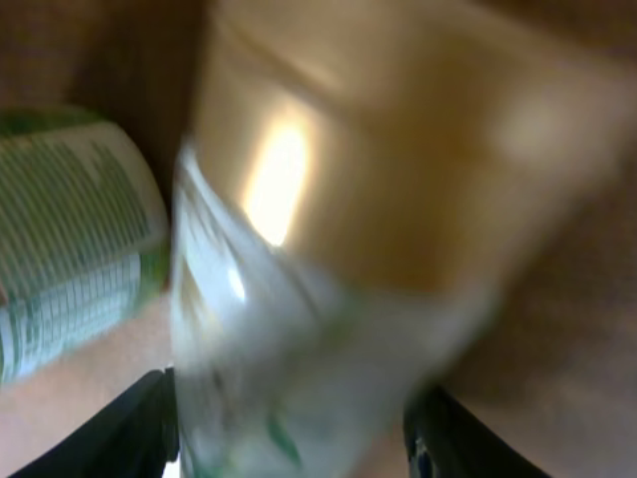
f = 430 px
Question: How much distance separates the camera from the spot at (394, 36)? (Unit: mm) Tell me briefly.
Answer: The camera is 76 millimeters from the spot at (394, 36).

Question: Is the camera more than 220 millimeters away from the spot at (218, 332)?
Answer: no

Question: Depth-wise, the spot at (589, 121) or the spot at (297, 395): which comes first? Tell me briefly.
Answer: The spot at (589, 121) is in front.

Question: Checking: how far is the spot at (635, 118) from my camera right now? (Unit: mm) Tell me briefly.
Answer: Maybe 68 millimeters.

Question: depth of the spot at (337, 230)
(Unit: mm) Tell me briefly.
Answer: 88 millimeters from the camera.

Question: How far is the spot at (499, 302) from where the picture was taken? (Unit: mm) Tell me briefly.
Answer: Around 87 millimeters.

